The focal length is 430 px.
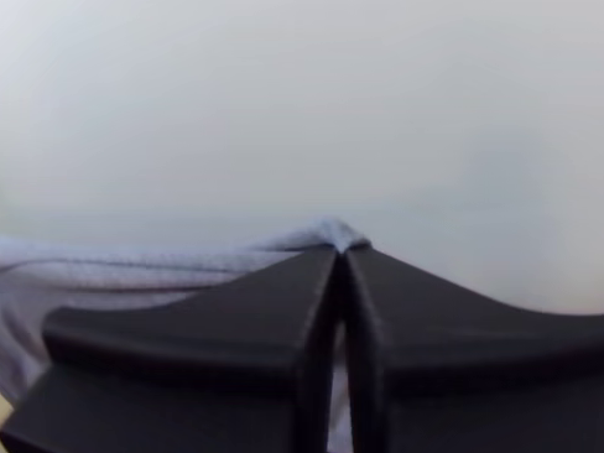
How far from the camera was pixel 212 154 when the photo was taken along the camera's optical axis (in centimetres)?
46.6

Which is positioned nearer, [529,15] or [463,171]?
[529,15]

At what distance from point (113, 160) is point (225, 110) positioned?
20.0 centimetres

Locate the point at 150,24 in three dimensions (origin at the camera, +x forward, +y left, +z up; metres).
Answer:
(0.400, 0.169, 0.209)

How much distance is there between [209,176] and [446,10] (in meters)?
0.313

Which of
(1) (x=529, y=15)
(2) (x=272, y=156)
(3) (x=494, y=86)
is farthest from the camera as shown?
(2) (x=272, y=156)

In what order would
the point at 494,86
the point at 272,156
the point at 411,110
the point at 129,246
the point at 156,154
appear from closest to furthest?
the point at 494,86 < the point at 411,110 < the point at 272,156 < the point at 156,154 < the point at 129,246

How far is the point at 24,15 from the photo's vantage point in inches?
17.54

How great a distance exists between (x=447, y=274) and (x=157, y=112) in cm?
37.6

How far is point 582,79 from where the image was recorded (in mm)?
297

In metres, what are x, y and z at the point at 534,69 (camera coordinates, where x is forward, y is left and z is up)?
(0.308, -0.200, 0.129)

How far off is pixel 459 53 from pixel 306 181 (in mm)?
204

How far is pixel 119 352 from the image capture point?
0.042 m

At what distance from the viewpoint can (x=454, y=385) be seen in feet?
0.132

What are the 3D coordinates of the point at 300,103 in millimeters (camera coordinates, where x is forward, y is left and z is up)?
(398, 3, 118)

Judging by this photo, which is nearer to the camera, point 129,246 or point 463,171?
point 463,171

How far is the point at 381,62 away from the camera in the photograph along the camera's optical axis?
35.0cm

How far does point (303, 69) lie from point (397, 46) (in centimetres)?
9.2

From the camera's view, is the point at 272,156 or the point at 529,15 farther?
the point at 272,156

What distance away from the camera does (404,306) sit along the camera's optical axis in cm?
5.8

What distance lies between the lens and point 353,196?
43.8 cm

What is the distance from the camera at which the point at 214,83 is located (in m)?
0.415

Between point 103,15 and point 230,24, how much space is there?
17.5 cm
